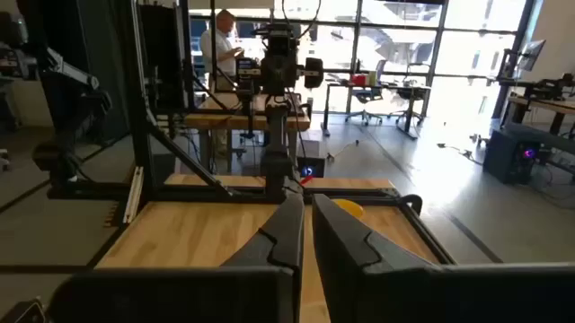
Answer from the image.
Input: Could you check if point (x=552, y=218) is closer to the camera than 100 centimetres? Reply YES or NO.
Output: NO
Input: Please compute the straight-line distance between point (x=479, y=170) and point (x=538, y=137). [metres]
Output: About 0.656 metres, straight-line.
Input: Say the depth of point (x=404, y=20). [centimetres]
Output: 434.5 centimetres, roughly.
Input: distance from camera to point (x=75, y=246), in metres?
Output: 1.968 metres or so.
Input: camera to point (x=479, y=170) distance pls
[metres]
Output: Estimated at 3.318 metres.
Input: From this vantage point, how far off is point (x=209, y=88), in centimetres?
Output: It's 232.8 centimetres away.
